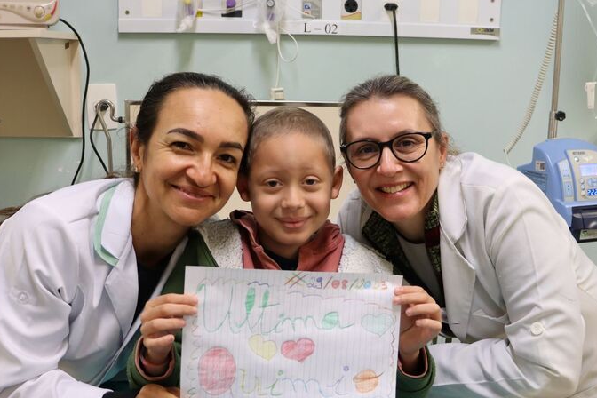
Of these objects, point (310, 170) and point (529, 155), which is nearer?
point (310, 170)

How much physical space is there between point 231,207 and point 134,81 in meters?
0.48

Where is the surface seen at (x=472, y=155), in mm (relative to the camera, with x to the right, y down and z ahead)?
(378, -95, 1387)

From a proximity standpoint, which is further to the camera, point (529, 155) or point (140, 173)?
point (529, 155)

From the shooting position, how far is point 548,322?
117cm

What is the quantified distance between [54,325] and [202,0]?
1.13 metres

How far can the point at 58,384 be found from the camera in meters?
1.07

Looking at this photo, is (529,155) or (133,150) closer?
(133,150)

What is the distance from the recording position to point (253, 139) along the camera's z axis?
117cm

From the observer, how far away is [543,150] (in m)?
1.68

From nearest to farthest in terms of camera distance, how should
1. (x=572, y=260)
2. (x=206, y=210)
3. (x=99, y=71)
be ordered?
1. (x=206, y=210)
2. (x=572, y=260)
3. (x=99, y=71)

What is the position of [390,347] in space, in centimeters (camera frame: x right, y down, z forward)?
(15, 24, 100)

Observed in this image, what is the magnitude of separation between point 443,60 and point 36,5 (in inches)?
46.1

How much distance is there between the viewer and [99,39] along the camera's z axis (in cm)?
190

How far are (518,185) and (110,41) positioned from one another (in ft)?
4.15

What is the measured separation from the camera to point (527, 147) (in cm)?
204

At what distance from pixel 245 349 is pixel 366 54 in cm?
122

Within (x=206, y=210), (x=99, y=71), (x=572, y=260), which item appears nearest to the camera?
(x=206, y=210)

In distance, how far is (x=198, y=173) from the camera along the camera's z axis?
1073 mm

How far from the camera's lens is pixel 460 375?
3.93ft

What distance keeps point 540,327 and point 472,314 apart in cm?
17

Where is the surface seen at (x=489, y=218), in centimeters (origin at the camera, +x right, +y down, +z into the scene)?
(37, 4, 124)

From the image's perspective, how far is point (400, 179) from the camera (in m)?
1.19
